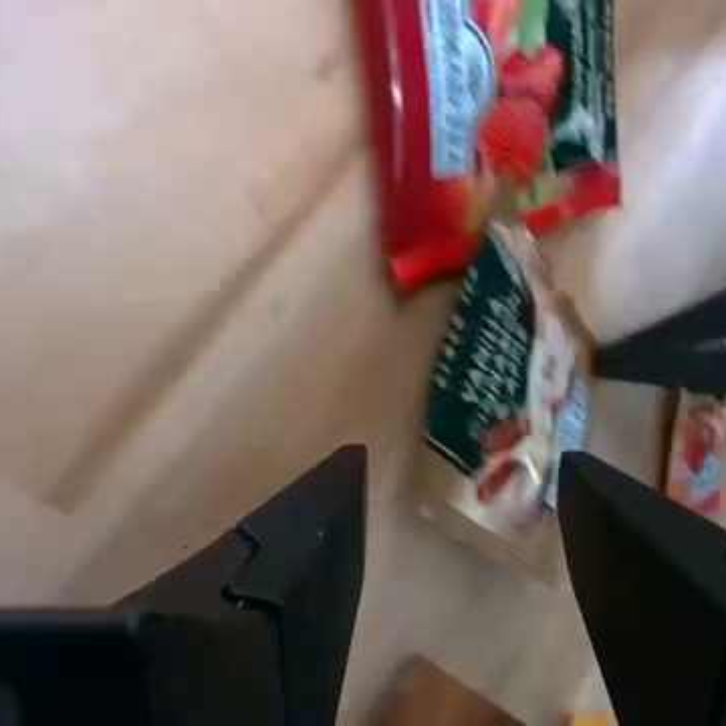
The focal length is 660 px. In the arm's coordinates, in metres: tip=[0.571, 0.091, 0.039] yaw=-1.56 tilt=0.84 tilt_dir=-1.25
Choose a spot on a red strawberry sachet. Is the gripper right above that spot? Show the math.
Red strawberry sachet: at (491, 83)
Spot straight below the gripper: (384, 460)
Offset right in the image ≈ 0.016 m
Offset up in the image ≈ 0.070 m
Image right, in the arm's axes = (cos(yaw), sin(yaw)) = (cos(-1.56), sin(-1.56)) = (0.011, -1.000)
Image up, in the arm's axes = (-sin(yaw), cos(yaw)) = (1.000, 0.011)
Move = offset right * image right + offset up * image up = 0.016 * (0.011, -1.000) + 0.070 * (1.000, 0.011) = (0.070, -0.015) m
New position = tip + move = (0.571, 0.091) + (0.070, -0.015) = (0.641, 0.076) m
Distance to move = sqrt(0.070^2 + (-0.015)^2) = 0.072 m
Lined up (within 0.02 m)? 0.072 >= 0.02, so no
